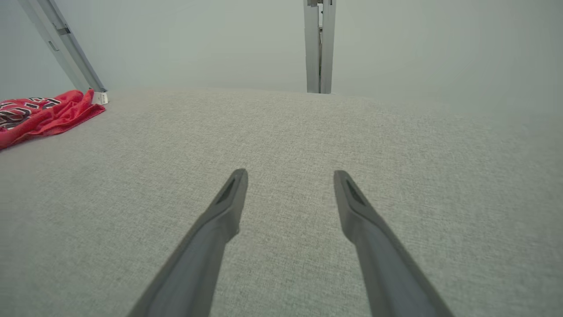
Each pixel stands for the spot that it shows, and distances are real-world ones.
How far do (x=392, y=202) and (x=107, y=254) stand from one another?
0.24m

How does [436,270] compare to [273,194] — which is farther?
[273,194]

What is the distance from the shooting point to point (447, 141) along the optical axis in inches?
9.15

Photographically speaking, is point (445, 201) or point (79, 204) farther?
point (79, 204)

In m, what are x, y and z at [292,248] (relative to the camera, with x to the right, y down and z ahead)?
(0.008, 0.067, 0.159)

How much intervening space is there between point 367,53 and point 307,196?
1.693ft

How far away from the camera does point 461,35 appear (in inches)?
18.45

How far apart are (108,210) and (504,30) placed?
761mm

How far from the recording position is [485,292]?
0.413 ft

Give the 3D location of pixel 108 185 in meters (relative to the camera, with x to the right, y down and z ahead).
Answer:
(-0.191, 0.031, 0.235)

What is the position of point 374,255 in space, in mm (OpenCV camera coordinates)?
(29, 30, 67)

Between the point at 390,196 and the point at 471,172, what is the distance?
87 millimetres

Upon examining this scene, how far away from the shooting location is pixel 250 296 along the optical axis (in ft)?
0.46

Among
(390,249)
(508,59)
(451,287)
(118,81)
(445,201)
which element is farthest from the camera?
(118,81)

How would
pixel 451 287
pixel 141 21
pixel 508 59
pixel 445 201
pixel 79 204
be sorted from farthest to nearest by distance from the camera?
1. pixel 141 21
2. pixel 508 59
3. pixel 79 204
4. pixel 445 201
5. pixel 451 287

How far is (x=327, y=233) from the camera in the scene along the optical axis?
0.17 m

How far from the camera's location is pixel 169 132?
11.78 inches

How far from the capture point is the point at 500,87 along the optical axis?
503mm

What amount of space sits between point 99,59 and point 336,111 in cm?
107.6

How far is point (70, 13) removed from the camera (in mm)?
776

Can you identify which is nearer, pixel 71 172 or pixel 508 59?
pixel 71 172

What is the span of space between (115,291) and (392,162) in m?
0.26

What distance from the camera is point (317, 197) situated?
190 mm
